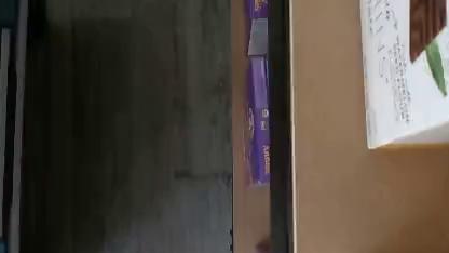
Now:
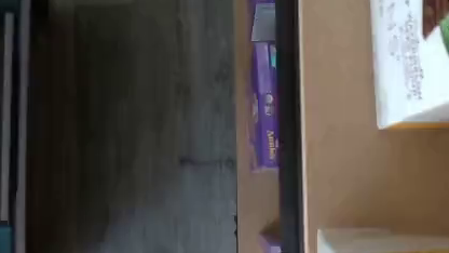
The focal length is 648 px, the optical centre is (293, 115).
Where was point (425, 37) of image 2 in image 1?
[412, 61]
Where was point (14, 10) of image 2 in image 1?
[11, 26]
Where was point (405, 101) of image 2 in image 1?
[394, 122]
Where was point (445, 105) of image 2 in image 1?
[432, 129]
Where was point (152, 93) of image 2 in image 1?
[149, 107]
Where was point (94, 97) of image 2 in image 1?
[91, 112]
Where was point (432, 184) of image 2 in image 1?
[422, 205]
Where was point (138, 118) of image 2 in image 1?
[135, 132]
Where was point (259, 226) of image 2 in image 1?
[254, 241]
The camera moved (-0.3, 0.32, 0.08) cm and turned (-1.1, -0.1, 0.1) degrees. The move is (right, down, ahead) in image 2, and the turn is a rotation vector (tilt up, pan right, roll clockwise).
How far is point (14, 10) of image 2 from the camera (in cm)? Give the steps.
Match in image 1: (11, 26)
Lens distortion: small
With the camera's turn undone = (11, 26) rotated by (1.1, 0.1, -0.1) degrees = (11, 14)
Parallax in y = 14 - 10 = 4 px, too small to triangulate
Estimated depth ≈ 61.5 cm
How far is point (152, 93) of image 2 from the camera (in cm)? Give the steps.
Match in image 1: (149, 107)
Lens distortion: small
With the camera's turn undone = (149, 107) rotated by (1.1, 0.1, -0.1) degrees = (150, 95)
Parallax in x = 150 - 152 = -2 px, too small to triangulate
Estimated depth ≈ 97.0 cm
